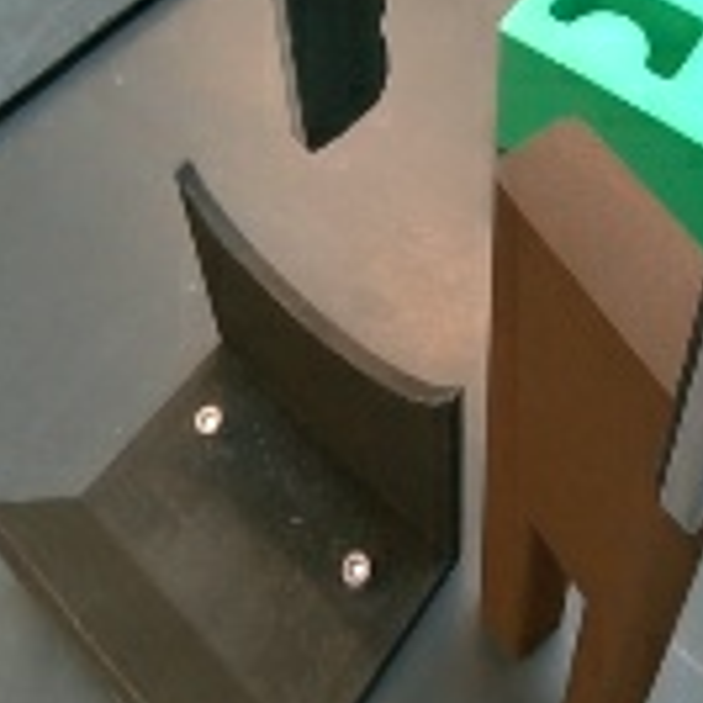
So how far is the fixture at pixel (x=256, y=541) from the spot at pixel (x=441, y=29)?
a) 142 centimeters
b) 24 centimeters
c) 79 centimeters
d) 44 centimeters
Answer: b)
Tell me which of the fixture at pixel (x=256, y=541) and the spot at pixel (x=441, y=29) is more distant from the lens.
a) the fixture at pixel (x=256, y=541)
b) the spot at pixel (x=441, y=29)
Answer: b)
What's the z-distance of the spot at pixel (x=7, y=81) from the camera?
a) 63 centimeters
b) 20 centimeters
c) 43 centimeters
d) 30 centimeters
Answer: c)
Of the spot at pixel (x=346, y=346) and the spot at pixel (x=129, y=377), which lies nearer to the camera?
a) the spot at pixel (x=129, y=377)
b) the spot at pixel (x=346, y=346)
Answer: b)
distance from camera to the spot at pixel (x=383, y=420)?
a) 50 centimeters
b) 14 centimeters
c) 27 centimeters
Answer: c)
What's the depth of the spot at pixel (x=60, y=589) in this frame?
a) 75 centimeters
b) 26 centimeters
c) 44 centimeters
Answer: b)
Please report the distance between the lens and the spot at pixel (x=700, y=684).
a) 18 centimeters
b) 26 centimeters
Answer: b)
